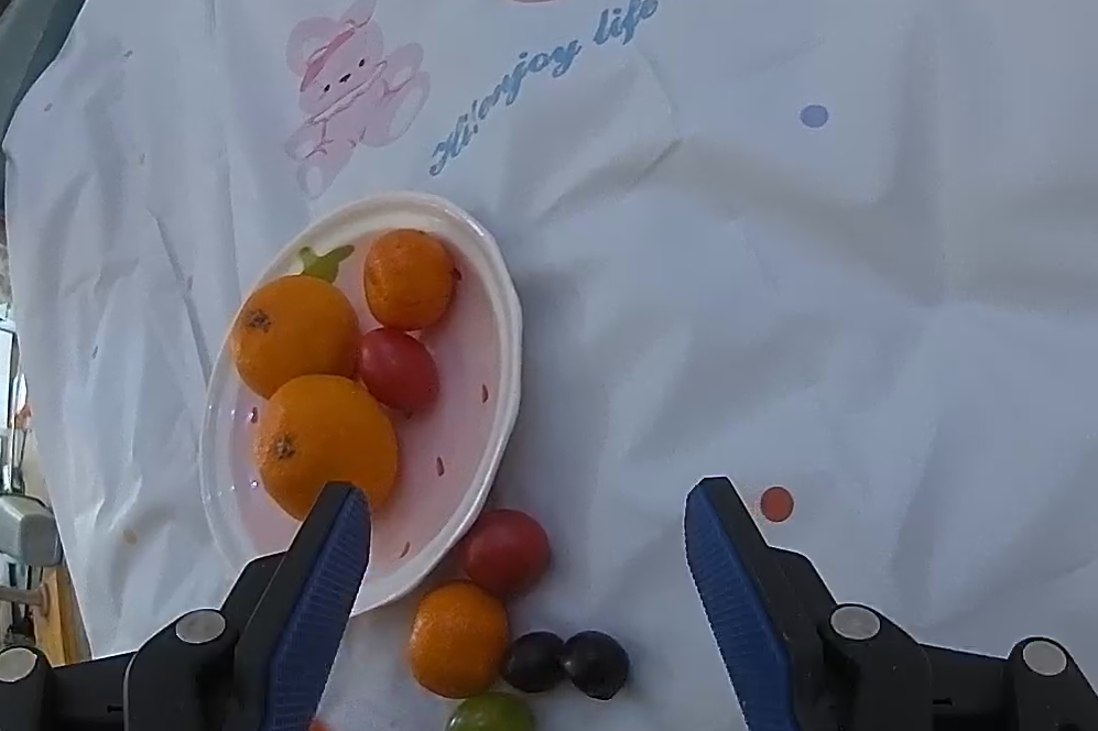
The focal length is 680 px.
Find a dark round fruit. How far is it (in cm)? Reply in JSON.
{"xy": [594, 659], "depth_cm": 19.4}
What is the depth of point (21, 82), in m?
0.552
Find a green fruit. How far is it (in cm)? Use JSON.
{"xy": [489, 729], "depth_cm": 20.2}
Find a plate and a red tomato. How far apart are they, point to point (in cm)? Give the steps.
Plate: pixel (453, 446), depth ≈ 27.6 cm
Red tomato: pixel (501, 551), depth ≈ 22.6 cm
Gap in the image plane ≈ 3.5 cm
Depth gap = 27.6 − 22.6 = 5.0 cm
Total distance = √(gap in the image plane² + depth gap²) = √(3.5² + 5.0²) = 6.1 cm
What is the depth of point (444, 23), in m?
0.351
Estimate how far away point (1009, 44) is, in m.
0.174
